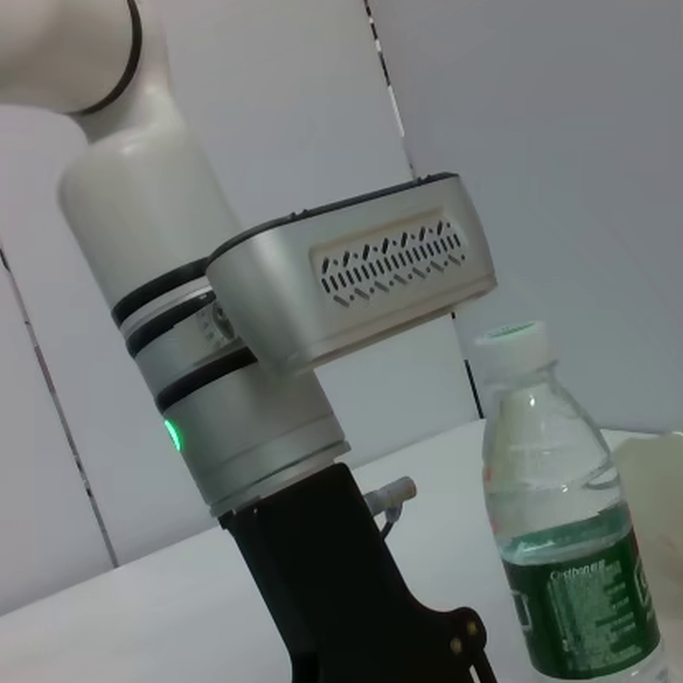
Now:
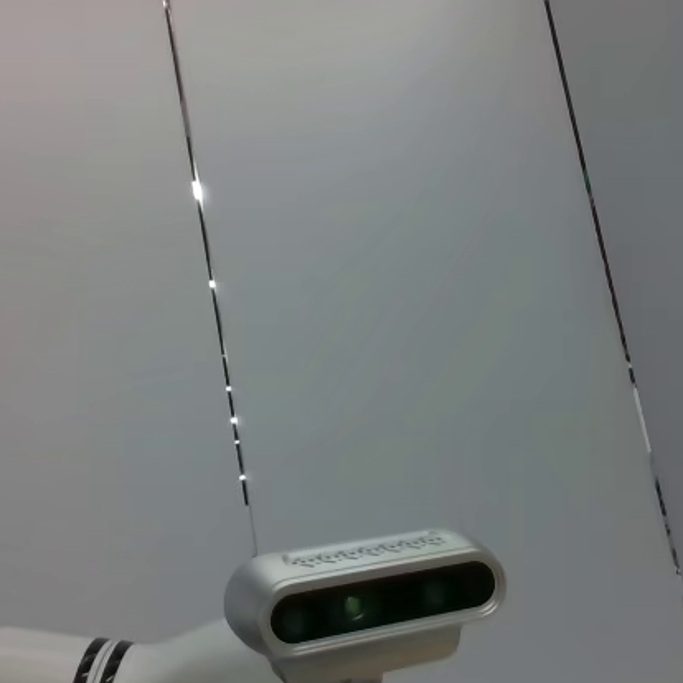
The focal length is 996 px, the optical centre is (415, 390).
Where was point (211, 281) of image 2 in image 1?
out of view
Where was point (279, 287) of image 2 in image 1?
out of view
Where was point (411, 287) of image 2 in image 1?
out of view
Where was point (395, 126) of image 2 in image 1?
out of view
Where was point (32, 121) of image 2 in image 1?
out of view
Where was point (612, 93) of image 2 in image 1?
out of view
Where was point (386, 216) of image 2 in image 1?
out of view
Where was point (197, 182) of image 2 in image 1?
out of view
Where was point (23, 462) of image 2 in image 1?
out of view
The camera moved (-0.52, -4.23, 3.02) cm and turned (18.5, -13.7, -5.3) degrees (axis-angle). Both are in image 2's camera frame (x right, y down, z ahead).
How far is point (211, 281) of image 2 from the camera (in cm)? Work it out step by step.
Same point in image 1: out of view, so can't triangulate
Estimated depth ≈ 93.9 cm
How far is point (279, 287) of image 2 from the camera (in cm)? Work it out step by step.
Same point in image 1: out of view, so can't triangulate
Estimated depth ≈ 95.2 cm
